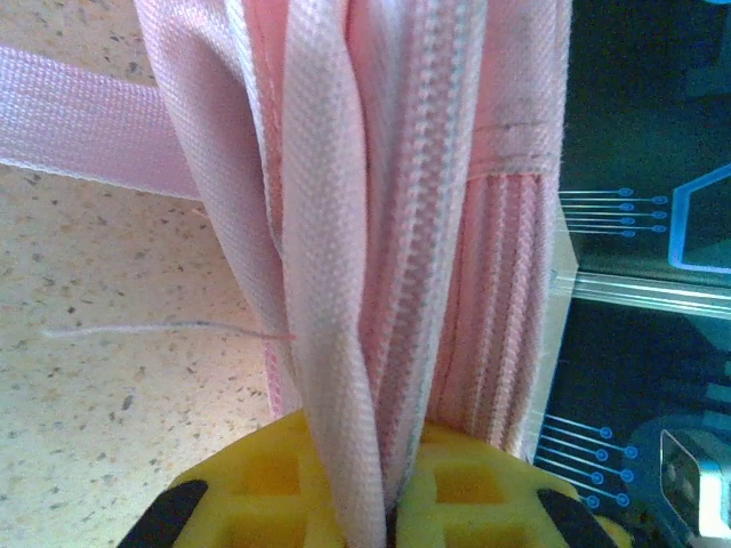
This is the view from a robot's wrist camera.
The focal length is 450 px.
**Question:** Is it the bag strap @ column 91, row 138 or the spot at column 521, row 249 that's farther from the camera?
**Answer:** The bag strap @ column 91, row 138.

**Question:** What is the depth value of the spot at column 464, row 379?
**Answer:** Approximately 7.9 cm.

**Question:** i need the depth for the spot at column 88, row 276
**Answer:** Approximately 14.9 cm.

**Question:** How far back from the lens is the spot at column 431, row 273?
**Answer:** Approximately 6.0 cm.

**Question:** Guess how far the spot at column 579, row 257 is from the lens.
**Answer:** Approximately 78.6 cm.

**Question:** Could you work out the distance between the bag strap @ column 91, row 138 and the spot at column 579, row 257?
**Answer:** Approximately 79.8 cm.

